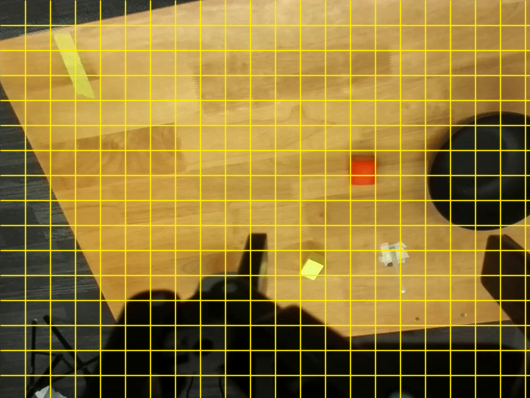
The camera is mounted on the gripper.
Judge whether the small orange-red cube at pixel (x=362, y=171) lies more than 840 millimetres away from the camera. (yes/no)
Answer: No
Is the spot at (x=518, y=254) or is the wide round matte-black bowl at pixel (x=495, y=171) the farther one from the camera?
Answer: The wide round matte-black bowl at pixel (x=495, y=171)
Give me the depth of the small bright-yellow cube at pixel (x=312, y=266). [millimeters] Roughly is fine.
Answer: About 662 millimetres
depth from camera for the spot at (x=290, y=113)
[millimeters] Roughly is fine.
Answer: About 584 millimetres
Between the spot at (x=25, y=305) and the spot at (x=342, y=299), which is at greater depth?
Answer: The spot at (x=25, y=305)
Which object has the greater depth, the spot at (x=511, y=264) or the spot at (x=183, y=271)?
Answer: The spot at (x=183, y=271)
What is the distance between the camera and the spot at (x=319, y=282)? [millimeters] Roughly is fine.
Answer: About 709 millimetres
